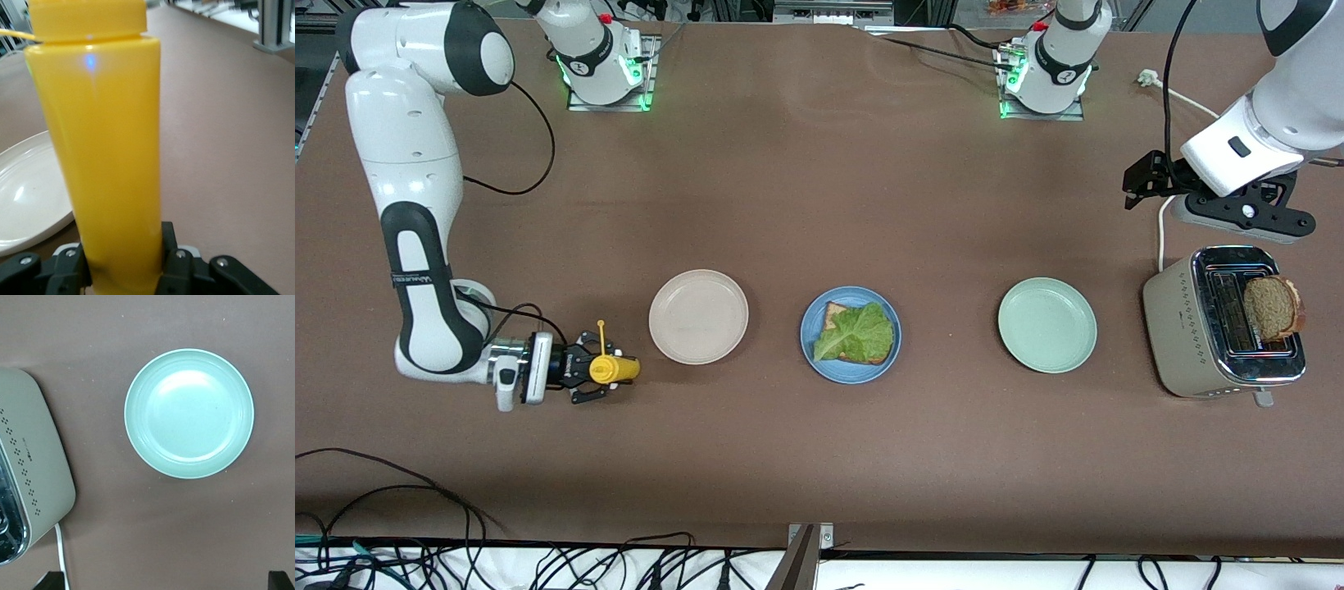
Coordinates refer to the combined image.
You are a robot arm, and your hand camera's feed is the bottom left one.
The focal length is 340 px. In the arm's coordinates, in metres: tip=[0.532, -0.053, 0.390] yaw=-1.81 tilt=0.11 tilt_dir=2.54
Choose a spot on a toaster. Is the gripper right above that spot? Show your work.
Toaster: pixel (19, 445)
Where the gripper would land: (193, 439)
Gap right in the image ≈ -0.211 m
Gap up in the image ≈ 0.018 m
Image right, in the arm's axes = (cos(yaw), sin(yaw)) = (cos(-1.81), sin(-1.81)) = (-0.237, -0.972)
Image up, in the arm's axes = (-sin(yaw), cos(yaw)) = (0.972, -0.237)
Move = gap right * image right + gap up * image up = -0.211 * (-0.237, -0.972) + 0.018 * (0.972, -0.237) = (0.068, 0.201) m
New position = tip + move = (0.532, -0.053) + (0.068, 0.201) = (0.600, 0.148) m
Length of the move = sqrt(0.068^2 + 0.201^2) = 0.212 m
Lined up (within 0.02 m)? 0.212 >= 0.02, so no
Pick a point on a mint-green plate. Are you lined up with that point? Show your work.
Mint-green plate: pixel (189, 413)
Where the gripper would land: (193, 439)
Gap right in the image ≈ -0.006 m
Gap up in the image ≈ 0.043 m
Image right, in the arm's axes = (cos(yaw), sin(yaw)) = (cos(-1.81), sin(-1.81)) = (-0.237, -0.972)
Image up, in the arm's axes = (-sin(yaw), cos(yaw)) = (0.972, -0.237)
Move = gap right * image right + gap up * image up = -0.006 * (-0.237, -0.972) + 0.043 * (0.972, -0.237) = (0.043, -0.004) m
New position = tip + move = (0.532, -0.053) + (0.043, -0.004) = (0.575, -0.057) m
Length of the move = sqrt(0.043^2 + (-0.004)^2) = 0.043 m
Lined up (within 0.02 m)? 0.043 >= 0.02, so no
